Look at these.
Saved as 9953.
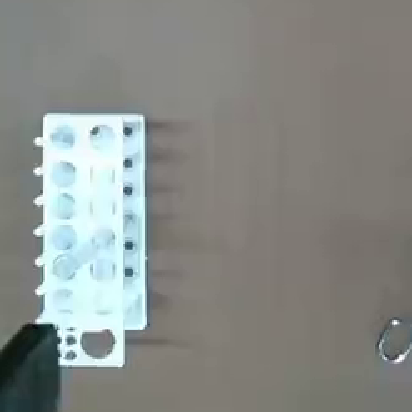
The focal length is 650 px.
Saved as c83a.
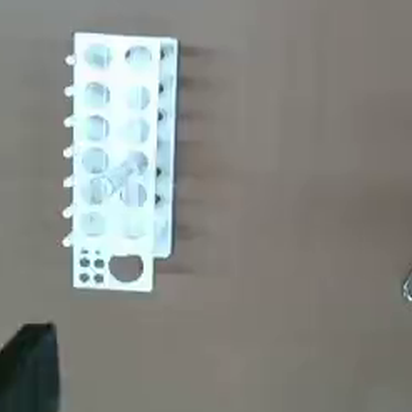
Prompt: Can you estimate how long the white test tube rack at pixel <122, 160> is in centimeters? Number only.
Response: 22.0

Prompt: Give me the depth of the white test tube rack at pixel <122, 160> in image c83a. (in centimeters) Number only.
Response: 54.9

